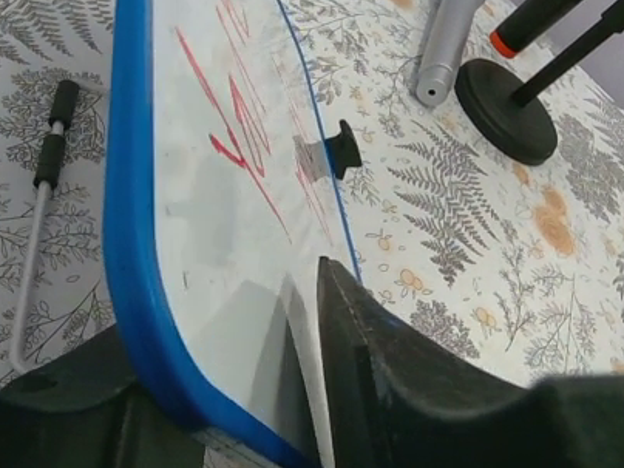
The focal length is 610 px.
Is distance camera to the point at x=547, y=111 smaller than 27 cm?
no
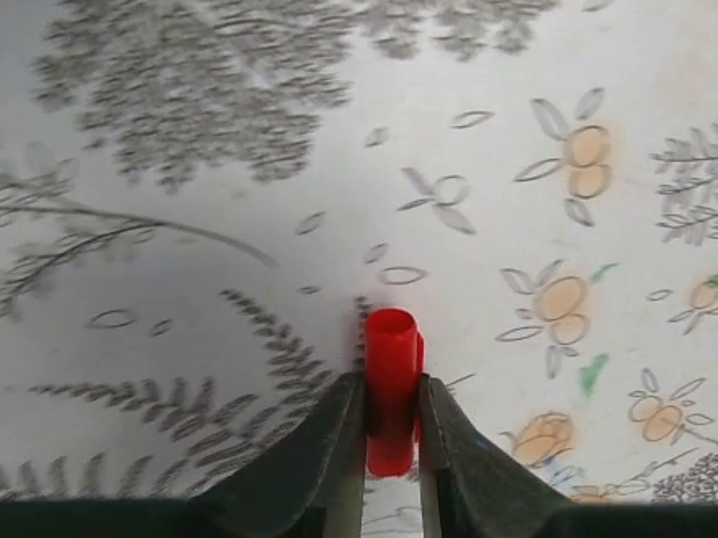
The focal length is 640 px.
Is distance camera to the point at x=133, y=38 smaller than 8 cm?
no
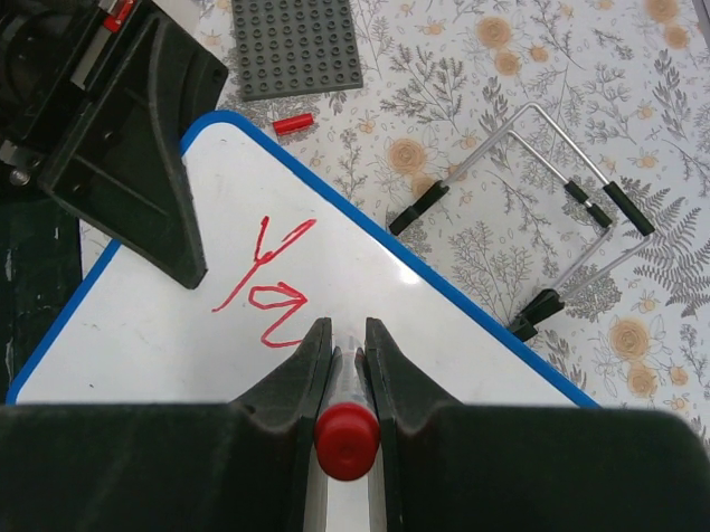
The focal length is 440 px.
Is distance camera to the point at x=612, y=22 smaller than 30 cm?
no
